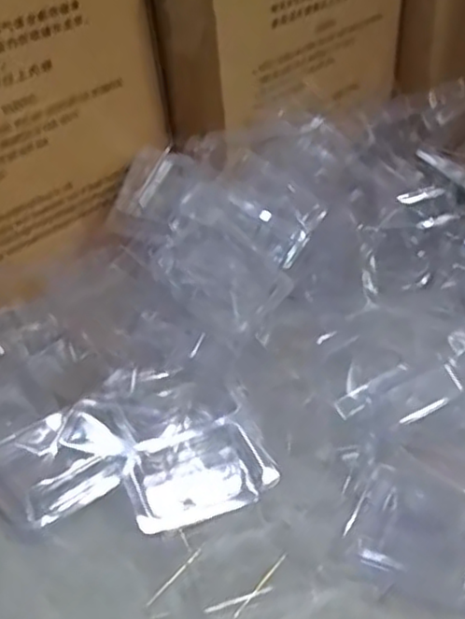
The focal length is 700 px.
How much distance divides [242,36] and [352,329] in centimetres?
27.3

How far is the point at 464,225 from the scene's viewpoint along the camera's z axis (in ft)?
1.97

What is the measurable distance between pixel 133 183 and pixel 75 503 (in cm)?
30.8

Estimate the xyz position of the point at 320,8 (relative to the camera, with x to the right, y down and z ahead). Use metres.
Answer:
(0.085, -0.282, 0.684)

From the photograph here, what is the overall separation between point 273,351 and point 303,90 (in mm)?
310

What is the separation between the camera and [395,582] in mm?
400

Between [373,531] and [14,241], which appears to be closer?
[373,531]

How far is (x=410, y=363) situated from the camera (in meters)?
0.53

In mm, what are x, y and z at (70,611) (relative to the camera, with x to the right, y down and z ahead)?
(-95, 178, 405)

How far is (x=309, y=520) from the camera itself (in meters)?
0.44

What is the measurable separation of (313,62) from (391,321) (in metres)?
0.30

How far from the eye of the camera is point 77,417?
1.617 ft

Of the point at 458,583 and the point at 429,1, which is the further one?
the point at 429,1

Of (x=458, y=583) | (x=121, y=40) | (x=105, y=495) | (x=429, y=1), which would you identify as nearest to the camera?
(x=458, y=583)

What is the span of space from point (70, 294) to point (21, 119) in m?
0.14

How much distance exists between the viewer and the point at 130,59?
628mm

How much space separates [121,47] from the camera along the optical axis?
2.029 feet

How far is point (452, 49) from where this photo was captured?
79.4cm

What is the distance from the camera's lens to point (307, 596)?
39.9 cm

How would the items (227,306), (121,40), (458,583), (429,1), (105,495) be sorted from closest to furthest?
(458,583) < (105,495) < (227,306) < (121,40) < (429,1)

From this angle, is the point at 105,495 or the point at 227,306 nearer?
the point at 105,495

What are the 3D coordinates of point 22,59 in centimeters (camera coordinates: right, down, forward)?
(-15.8, -18.8, 56.6)

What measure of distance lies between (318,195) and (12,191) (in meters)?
0.25
